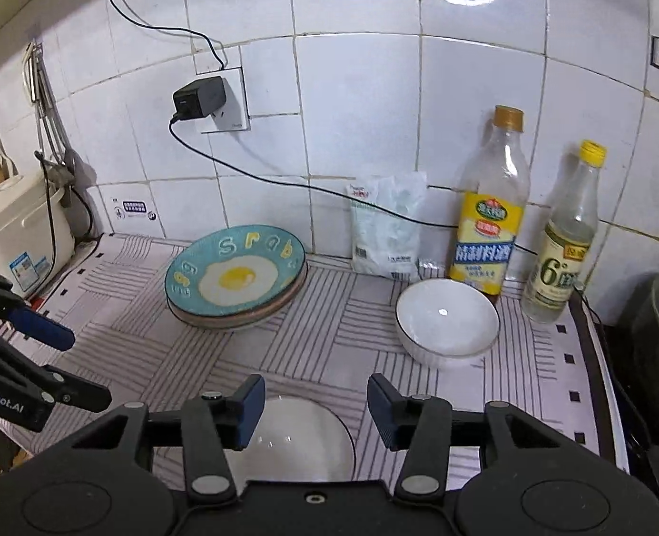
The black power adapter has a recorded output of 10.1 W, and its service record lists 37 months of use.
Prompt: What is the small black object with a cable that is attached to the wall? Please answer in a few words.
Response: A plugged-in power adapter

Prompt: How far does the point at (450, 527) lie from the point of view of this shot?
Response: 0.043 metres

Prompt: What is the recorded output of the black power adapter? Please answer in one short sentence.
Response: The recorded output of the black power adapter is 10.1 W.

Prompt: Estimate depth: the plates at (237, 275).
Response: 0.486 metres

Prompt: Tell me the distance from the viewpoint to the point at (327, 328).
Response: 0.428 metres

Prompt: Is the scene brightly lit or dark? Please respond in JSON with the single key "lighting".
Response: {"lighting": "brightly lit"}

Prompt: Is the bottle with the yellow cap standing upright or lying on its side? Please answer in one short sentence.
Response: The bottle with the yellow cap is standing upright.

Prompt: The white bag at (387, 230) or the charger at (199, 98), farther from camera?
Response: the white bag

